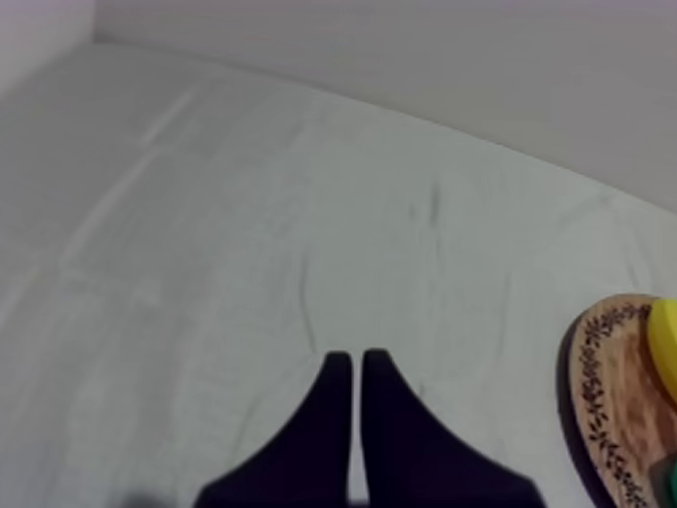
(1) Do you think point (380, 235) or point (577, 146) is closer to the camera?
Solution: point (380, 235)
(2) how far away is point (543, 478) from the camera in this shot
[mm]
Solution: 309
(3) Which of point (381, 399) and point (474, 291) is the camera farther from?
Solution: point (474, 291)
(4) Any idea how far point (189, 153) is from point (547, 39) (mm)?
Solution: 448
(5) Point (189, 153) further away than point (547, 39)? Answer yes or no.
Solution: no
